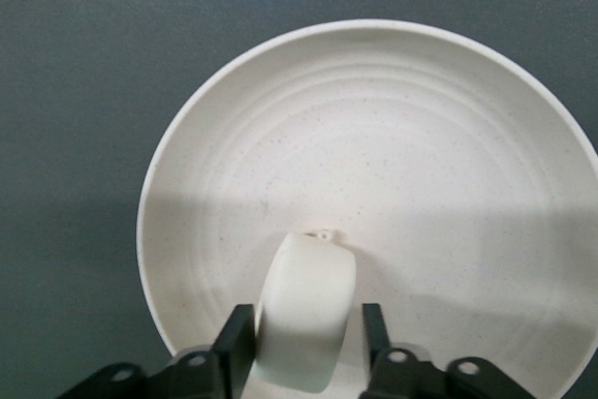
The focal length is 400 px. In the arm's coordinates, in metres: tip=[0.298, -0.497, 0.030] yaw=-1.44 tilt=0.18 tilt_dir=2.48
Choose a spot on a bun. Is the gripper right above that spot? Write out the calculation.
Bun: at (307, 314)
Where the gripper would land: (308, 342)
Offset right in the picture ≈ 0.003 m
Offset up in the picture ≈ 0.020 m
Picture right, in the arm's axes = (cos(yaw), sin(yaw)) = (cos(-1.44), sin(-1.44)) = (0.130, -0.991)
Picture up, in the arm's axes = (-sin(yaw), cos(yaw)) = (0.991, 0.130)
Move = offset right · picture right + offset up · picture up = 0.003 · (0.130, -0.991) + 0.020 · (0.991, 0.130) = (0.020, 0.000) m
New position = tip + move = (0.298, -0.497) + (0.020, 0.000) = (0.318, -0.497) m
Length of the move = √(0.020² + 0.000²) = 0.02000 m
Lined up (within 0.02 m)? 0.02000 ≥ 0.02, so no
